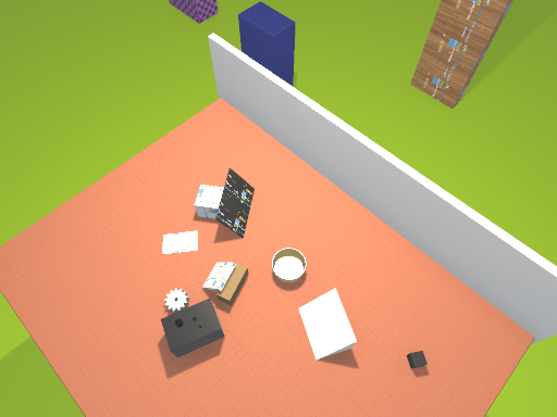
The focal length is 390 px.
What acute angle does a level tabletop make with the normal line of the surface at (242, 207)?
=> around 35°
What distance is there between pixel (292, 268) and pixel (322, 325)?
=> around 6.1 inches
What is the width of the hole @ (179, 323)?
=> around 0.7 inches
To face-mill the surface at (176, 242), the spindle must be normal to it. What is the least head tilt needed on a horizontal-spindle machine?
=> around 90°
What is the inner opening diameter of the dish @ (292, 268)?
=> around 3.0 inches
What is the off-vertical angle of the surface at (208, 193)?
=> around 90°
